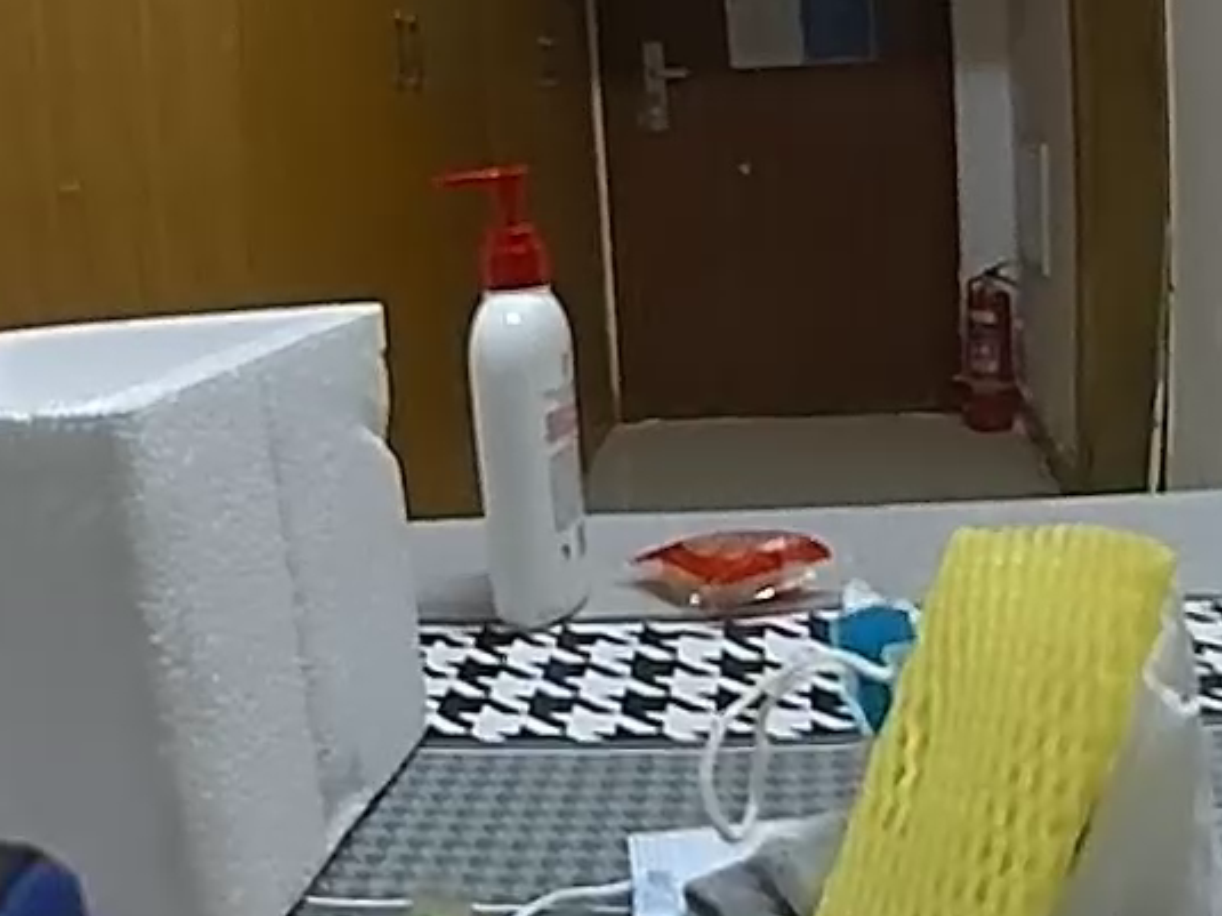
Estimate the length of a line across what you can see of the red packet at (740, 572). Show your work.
True span: about 8.6 cm
Endpoints: (638, 572), (821, 572)
Span in the image = 821 - 638 = 183 px
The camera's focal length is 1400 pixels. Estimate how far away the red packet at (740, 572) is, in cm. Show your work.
Depth = focal length * true span / span in the image = 1400 * 8.6 / 183 = 65.8 cm
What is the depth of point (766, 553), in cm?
62.0
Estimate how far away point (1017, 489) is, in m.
3.382
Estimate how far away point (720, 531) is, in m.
0.735
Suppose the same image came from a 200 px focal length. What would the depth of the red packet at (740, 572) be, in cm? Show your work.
Depth = focal length * true span / span in the image = 200 * 8.6 / 183 = 9.4 cm
